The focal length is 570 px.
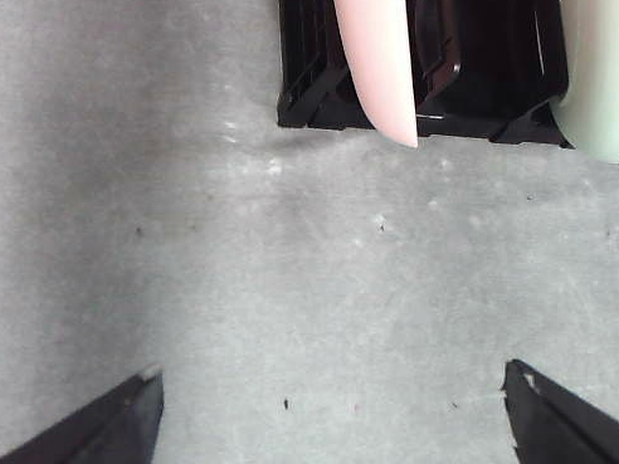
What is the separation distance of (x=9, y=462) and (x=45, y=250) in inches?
8.85

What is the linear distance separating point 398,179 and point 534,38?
0.129 m

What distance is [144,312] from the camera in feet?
0.994

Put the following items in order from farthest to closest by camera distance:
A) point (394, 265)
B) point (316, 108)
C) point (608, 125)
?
point (394, 265) > point (316, 108) > point (608, 125)

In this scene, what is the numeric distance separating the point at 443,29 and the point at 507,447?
26.1cm

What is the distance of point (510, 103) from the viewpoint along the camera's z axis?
38.4cm

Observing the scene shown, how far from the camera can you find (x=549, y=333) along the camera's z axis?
1.280ft

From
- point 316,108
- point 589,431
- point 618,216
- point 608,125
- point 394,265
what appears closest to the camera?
point 589,431

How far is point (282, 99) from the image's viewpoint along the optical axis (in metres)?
0.346

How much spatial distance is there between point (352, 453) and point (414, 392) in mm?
53

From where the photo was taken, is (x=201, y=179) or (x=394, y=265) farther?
(x=394, y=265)

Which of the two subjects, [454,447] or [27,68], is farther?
[454,447]

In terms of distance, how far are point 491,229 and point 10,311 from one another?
293mm

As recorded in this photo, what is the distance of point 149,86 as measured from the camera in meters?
0.326

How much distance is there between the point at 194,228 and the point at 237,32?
0.125 metres

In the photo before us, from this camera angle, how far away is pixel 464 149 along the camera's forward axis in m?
0.396

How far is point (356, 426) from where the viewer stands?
331mm

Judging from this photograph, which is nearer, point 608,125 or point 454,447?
point 608,125

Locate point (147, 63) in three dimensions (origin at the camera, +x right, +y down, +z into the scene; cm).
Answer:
(-9.0, -9.5, 32.9)

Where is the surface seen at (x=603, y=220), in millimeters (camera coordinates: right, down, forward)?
(224, -9, 428)

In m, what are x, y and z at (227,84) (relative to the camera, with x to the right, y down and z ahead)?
(-0.049, -0.087, 0.343)

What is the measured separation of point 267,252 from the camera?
1.090 ft

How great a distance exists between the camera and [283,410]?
31.8 centimetres
